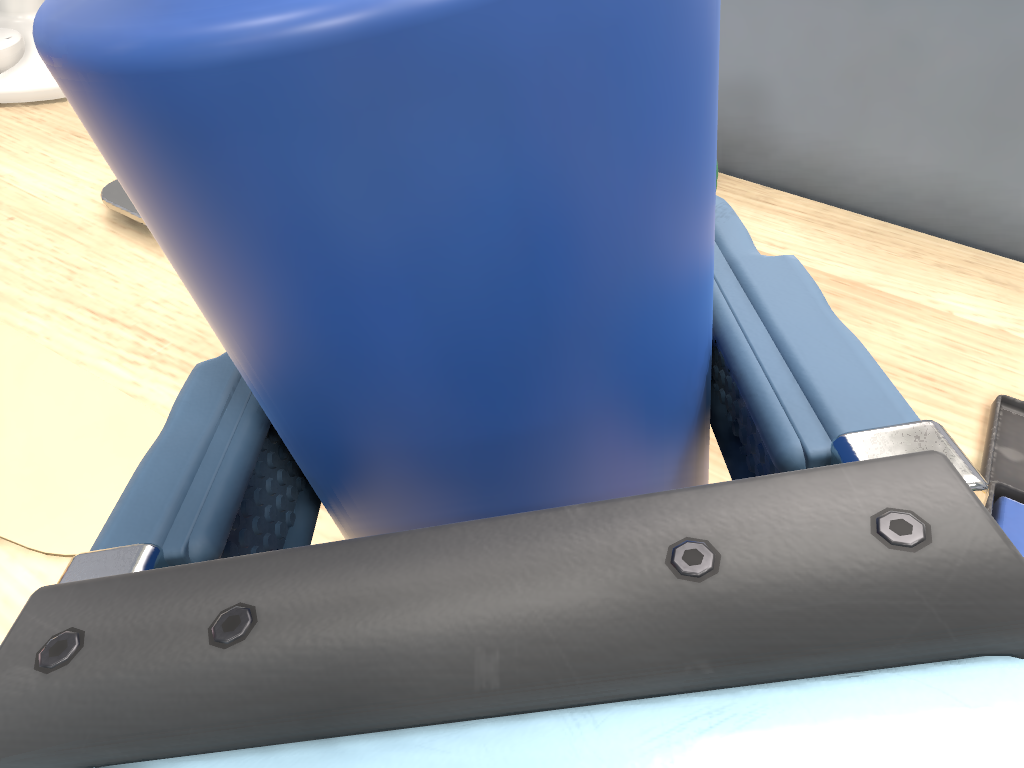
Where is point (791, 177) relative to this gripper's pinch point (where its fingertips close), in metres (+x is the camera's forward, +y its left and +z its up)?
(0.348, -0.207, 0.130)

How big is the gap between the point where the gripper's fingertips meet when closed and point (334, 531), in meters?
0.165

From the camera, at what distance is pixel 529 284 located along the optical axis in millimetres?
69

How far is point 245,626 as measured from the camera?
6.4 centimetres

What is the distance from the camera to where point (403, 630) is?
0.200 ft

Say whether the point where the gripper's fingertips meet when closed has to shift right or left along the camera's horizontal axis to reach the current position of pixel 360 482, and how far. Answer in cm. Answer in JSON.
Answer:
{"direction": "left", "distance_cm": 1.7}

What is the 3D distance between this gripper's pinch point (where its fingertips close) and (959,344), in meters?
0.342

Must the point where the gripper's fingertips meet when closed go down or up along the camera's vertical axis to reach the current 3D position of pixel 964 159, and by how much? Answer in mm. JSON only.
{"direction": "up", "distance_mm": 122}

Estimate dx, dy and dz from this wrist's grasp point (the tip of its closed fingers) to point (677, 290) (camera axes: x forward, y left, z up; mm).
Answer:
(-68, -23, -9)

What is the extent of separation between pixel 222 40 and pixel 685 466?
8.5 centimetres

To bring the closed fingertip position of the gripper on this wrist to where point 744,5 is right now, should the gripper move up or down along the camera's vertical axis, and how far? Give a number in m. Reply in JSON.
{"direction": "up", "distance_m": 0.229}

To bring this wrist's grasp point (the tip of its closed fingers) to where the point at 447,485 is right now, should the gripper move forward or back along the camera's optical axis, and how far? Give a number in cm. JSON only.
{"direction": "back", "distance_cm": 6.4}

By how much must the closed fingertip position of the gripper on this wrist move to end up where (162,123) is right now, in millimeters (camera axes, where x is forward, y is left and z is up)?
(-94, 26, 2)

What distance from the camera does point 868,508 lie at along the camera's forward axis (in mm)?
61

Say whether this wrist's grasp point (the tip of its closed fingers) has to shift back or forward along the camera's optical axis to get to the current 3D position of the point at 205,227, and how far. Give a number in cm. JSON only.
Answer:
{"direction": "back", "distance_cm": 8.6}

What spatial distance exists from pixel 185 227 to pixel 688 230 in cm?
5.5

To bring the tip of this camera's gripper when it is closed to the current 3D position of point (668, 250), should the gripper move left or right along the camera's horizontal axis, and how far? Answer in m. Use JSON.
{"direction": "right", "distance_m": 0.021}

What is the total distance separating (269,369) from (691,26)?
0.192 ft

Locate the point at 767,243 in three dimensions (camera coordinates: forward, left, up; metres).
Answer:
(0.451, -0.168, 0.092)

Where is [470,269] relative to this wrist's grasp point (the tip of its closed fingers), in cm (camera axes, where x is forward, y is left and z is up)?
(-8.6, 0.1, -0.9)
